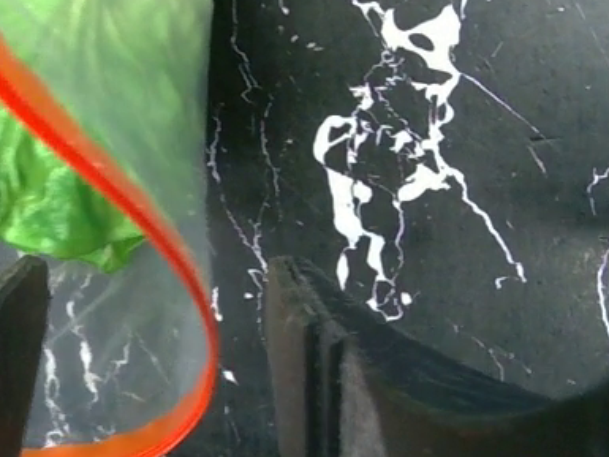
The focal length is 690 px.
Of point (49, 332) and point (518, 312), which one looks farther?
point (49, 332)

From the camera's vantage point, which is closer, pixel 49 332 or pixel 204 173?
pixel 204 173

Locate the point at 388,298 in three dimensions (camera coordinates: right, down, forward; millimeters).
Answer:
(31, 26, 273)

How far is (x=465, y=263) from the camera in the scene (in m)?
0.26

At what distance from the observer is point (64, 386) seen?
385 millimetres

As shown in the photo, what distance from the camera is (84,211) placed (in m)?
0.19

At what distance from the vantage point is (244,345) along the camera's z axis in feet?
1.03

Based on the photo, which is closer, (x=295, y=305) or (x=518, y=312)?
(x=295, y=305)

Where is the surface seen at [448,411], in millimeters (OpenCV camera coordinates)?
(12, 16, 64)

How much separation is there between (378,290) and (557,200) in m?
0.07

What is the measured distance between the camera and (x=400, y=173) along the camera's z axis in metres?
0.26

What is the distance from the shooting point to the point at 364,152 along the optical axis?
26.5cm

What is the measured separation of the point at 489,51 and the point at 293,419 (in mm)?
160

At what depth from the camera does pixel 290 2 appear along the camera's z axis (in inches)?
10.43

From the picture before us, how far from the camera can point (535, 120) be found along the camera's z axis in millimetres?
234

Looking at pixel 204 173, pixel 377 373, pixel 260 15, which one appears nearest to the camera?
pixel 377 373

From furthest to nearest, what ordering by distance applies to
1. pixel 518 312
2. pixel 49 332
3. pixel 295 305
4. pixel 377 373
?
pixel 49 332, pixel 518 312, pixel 295 305, pixel 377 373

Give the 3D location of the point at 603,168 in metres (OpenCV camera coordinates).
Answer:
(0.091, -0.019, 0.228)

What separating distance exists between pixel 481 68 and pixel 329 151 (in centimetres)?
6.4

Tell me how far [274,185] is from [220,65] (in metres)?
0.06

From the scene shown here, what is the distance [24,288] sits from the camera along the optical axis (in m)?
0.12

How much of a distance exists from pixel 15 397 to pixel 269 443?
21.7cm

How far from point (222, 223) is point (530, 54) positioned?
142mm
